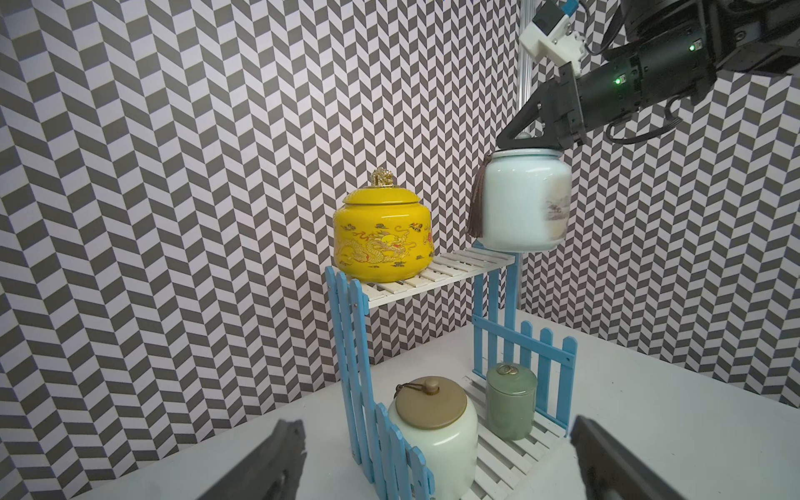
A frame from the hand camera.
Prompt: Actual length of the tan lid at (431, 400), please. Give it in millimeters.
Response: 96 millimeters

